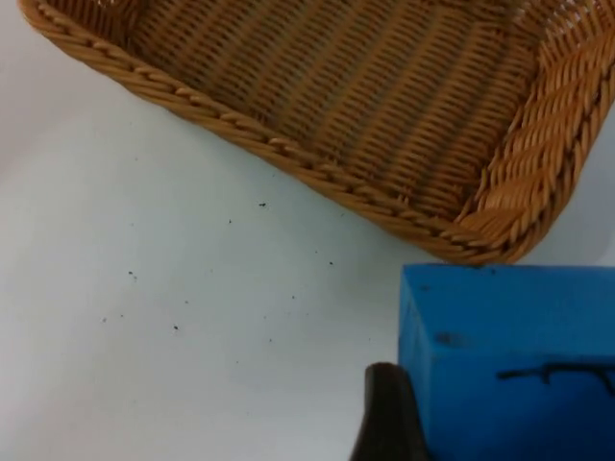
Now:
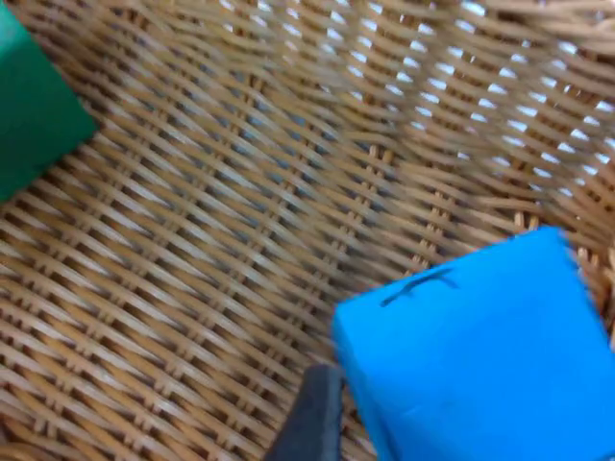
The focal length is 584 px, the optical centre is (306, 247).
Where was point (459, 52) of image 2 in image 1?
out of view
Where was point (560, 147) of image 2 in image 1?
out of view
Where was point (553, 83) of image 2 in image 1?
out of view
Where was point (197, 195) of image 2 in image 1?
[327, 15]
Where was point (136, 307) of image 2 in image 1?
[299, 67]
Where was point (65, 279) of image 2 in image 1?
[263, 52]
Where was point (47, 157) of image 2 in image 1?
out of view
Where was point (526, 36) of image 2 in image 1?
out of view
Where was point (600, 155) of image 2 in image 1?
out of view
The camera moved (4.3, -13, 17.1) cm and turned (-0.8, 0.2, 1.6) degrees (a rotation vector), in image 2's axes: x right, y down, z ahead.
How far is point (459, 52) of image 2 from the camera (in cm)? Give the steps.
Match in image 1: out of view, so can't triangulate
Depth ≈ 16.0 cm
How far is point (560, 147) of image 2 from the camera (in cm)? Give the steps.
Match in image 1: out of view, so can't triangulate
Depth ≈ 16.8 cm
